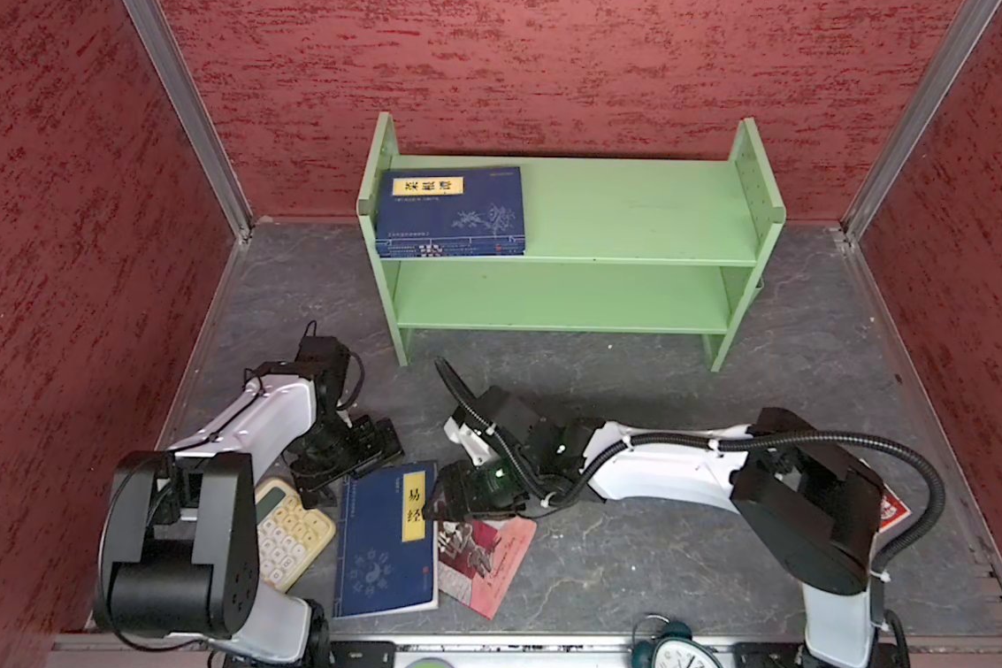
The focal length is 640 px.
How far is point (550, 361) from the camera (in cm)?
104.1
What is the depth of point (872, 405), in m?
0.998
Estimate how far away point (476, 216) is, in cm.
81.7
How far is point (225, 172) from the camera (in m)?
1.158
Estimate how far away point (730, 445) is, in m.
0.532
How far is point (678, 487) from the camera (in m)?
0.569
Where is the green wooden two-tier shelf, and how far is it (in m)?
(679, 242), 0.813 m
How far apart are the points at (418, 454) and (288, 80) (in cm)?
62.9
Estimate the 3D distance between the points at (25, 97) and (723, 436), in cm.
82.7
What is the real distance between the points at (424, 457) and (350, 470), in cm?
15.1
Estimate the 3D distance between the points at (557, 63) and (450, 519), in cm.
68.1
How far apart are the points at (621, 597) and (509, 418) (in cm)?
31.6
